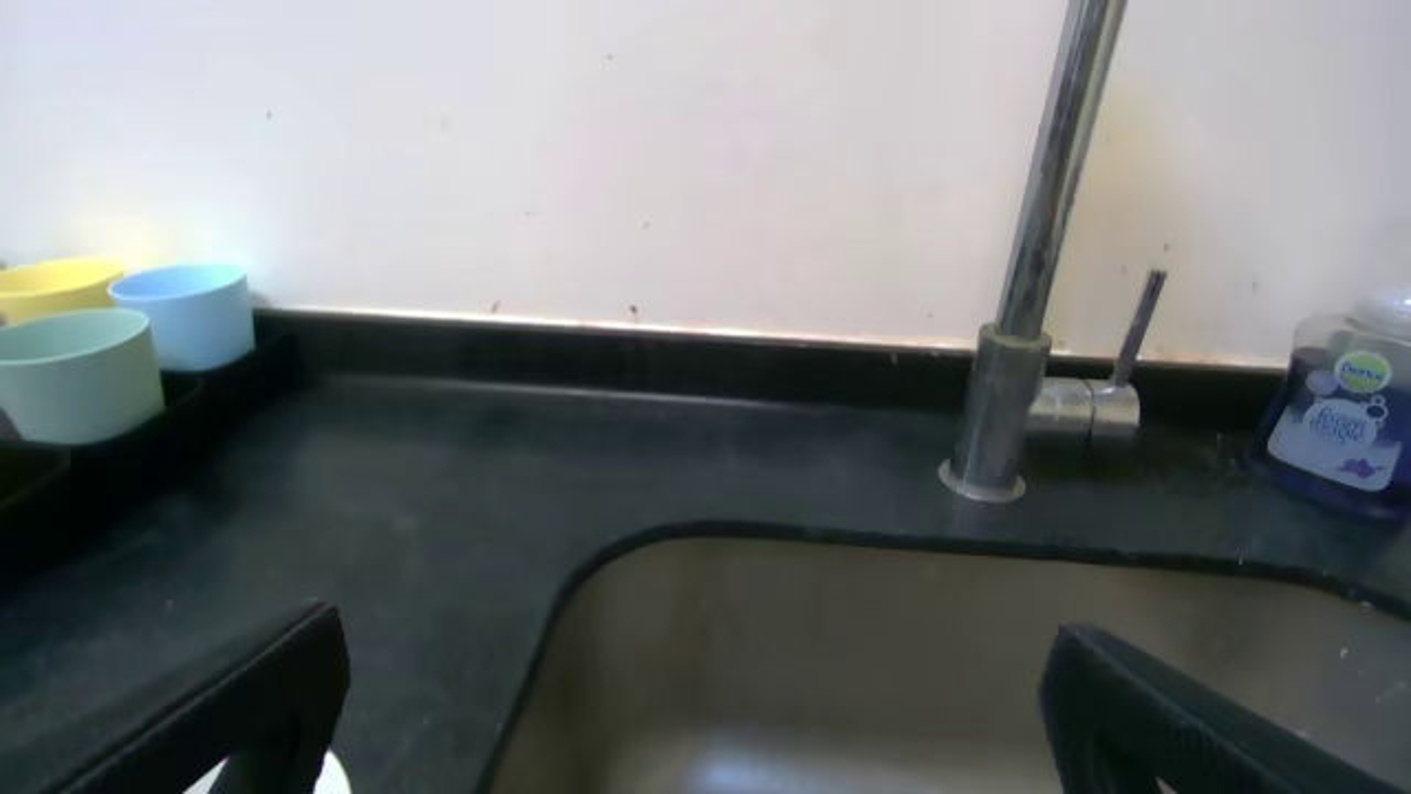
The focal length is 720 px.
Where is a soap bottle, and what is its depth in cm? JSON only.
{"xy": [1334, 428], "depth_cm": 40.1}
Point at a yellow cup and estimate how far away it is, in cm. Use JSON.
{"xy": [60, 285], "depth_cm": 46.7}
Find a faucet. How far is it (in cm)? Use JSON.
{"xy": [1017, 400], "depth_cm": 37.9}
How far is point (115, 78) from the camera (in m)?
0.46
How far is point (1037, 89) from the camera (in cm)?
41.4
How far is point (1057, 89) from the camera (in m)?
0.32
